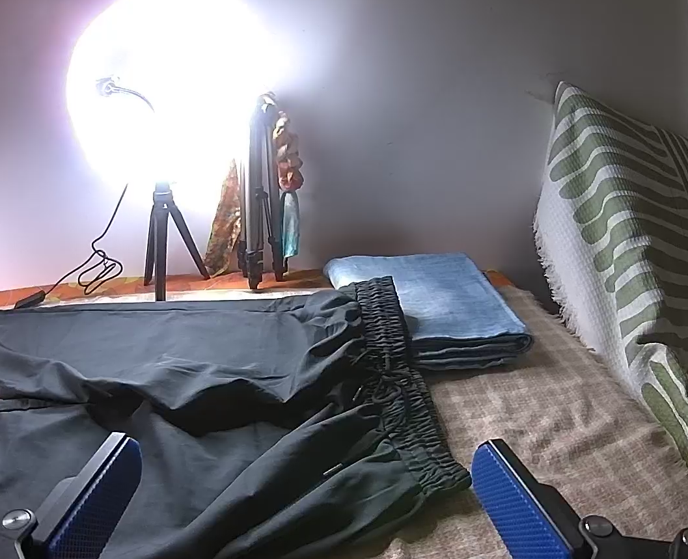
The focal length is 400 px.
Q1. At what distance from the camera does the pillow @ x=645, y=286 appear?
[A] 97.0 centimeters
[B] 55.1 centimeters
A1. [B] 55.1 centimeters

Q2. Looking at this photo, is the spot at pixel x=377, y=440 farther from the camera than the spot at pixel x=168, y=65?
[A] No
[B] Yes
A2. [A] No

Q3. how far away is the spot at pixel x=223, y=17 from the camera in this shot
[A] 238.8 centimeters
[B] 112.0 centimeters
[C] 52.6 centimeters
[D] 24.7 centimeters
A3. [C] 52.6 centimeters

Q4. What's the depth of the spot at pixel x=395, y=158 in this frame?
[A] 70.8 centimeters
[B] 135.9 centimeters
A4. [A] 70.8 centimeters

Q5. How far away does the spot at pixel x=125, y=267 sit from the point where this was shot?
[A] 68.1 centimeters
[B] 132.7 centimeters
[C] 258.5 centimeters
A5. [A] 68.1 centimeters

